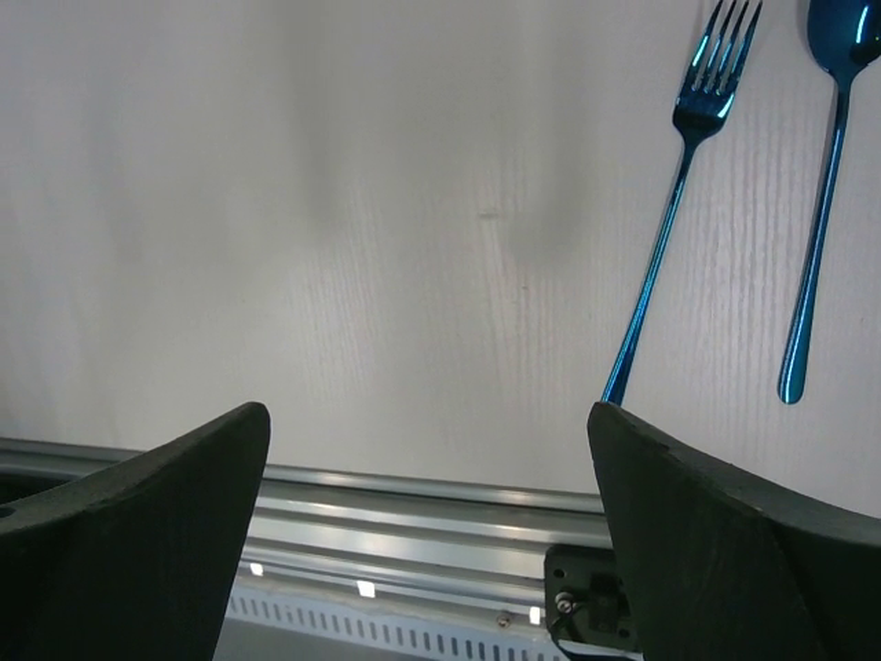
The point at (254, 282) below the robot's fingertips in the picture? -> no
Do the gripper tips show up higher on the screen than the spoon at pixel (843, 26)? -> no
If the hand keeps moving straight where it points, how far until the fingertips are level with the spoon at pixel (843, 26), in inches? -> about 6.5 inches
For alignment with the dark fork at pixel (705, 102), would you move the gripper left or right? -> right
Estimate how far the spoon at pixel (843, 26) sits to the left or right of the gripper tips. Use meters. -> 0.175 meters to the right
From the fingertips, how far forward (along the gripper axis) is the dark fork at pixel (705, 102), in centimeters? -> about 16.5 centimeters
